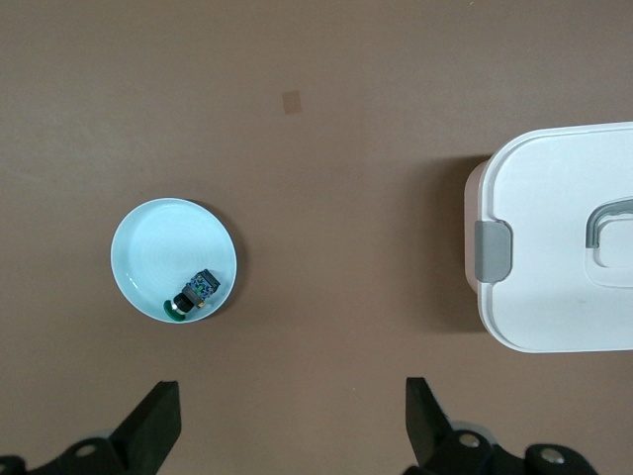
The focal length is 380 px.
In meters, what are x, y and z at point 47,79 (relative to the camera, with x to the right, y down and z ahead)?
(-0.384, -0.229, 0.537)

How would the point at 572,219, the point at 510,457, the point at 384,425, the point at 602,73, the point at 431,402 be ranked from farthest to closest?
the point at 384,425 > the point at 602,73 > the point at 572,219 > the point at 431,402 > the point at 510,457

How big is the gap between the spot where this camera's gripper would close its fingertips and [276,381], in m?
0.466

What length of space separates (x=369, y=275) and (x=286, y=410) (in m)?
0.256

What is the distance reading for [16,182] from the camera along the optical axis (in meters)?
0.565

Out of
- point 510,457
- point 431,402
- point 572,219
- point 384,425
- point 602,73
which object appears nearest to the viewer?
point 510,457

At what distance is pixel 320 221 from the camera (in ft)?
1.817

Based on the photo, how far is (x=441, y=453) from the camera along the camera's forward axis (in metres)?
0.100

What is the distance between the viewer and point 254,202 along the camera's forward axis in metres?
0.554

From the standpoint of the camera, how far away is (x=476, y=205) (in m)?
0.414

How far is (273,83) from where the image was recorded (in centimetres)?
52.5

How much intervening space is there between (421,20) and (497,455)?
1.772ft

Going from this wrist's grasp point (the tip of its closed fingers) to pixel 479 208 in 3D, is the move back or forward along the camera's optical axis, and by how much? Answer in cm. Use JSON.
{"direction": "forward", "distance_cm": 23.3}

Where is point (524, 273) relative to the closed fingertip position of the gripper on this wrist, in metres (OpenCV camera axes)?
(0.224, -0.029, 0.233)

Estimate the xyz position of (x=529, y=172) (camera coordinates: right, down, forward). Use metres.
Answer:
(0.210, -0.069, 0.381)

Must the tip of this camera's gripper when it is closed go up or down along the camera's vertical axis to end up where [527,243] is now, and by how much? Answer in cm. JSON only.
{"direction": "up", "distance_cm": 6.0}

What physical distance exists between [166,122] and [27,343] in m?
0.423

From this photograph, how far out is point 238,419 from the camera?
2.016 feet

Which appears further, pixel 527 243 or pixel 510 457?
pixel 527 243

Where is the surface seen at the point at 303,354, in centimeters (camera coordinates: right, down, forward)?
(-2.5, 17.4, 59.0)

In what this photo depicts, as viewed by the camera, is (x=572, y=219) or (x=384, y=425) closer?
(x=572, y=219)

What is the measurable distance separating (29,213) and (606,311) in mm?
768

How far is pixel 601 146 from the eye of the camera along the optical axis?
374 mm

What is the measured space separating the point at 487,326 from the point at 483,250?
0.084 metres

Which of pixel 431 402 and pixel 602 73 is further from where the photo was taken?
pixel 602 73

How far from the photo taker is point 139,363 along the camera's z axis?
0.606 metres

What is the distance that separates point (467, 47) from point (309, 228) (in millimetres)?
323
